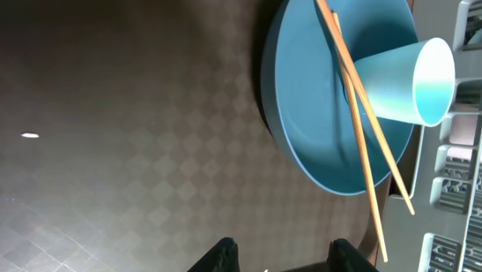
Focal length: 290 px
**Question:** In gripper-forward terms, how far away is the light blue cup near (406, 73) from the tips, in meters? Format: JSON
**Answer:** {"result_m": 0.166}

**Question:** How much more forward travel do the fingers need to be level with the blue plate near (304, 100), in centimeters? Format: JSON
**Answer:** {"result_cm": 19.3}

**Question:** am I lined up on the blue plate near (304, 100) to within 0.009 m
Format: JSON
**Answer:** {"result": false}

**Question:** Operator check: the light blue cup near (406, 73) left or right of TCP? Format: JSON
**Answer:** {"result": "right"}

